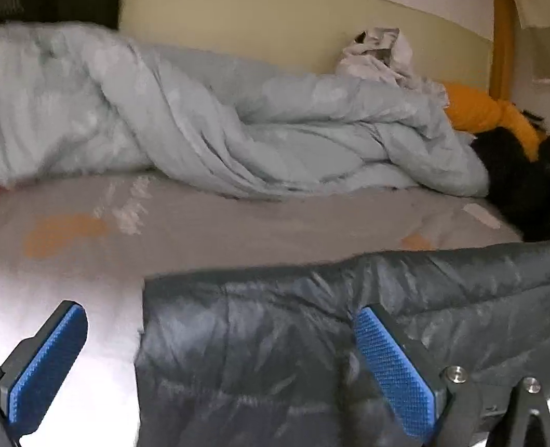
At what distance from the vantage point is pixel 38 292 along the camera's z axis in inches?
10.73

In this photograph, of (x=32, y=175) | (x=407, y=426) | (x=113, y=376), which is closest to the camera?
(x=407, y=426)

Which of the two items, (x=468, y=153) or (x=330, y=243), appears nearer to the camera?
(x=330, y=243)

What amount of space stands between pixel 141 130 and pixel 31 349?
1.730ft

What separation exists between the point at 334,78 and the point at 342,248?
0.396 metres

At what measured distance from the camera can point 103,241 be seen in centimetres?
39.0

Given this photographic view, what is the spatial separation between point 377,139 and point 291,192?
275 millimetres

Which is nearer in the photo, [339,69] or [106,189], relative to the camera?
[106,189]

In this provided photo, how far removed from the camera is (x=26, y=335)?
0.720ft

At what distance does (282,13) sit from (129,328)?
3.134 ft

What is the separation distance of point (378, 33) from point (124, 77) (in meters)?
0.718

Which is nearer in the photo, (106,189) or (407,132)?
(106,189)

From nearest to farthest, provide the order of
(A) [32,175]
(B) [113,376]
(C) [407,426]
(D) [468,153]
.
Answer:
(C) [407,426]
(B) [113,376]
(A) [32,175]
(D) [468,153]

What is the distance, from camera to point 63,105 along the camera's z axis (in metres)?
0.465

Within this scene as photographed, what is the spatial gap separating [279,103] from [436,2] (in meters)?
0.890

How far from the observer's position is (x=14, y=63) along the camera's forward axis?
0.419m

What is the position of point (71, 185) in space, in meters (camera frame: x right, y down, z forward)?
(-0.385, -0.073, 0.517)

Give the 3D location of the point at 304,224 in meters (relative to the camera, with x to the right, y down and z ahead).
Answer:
(0.048, 0.002, 0.527)

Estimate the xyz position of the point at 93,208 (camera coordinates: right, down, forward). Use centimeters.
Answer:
(-29.2, -2.2, 45.8)

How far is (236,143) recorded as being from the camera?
1.701 ft

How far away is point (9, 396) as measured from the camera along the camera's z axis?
0.049 metres

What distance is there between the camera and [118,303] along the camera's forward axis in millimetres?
297

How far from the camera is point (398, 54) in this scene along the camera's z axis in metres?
0.785
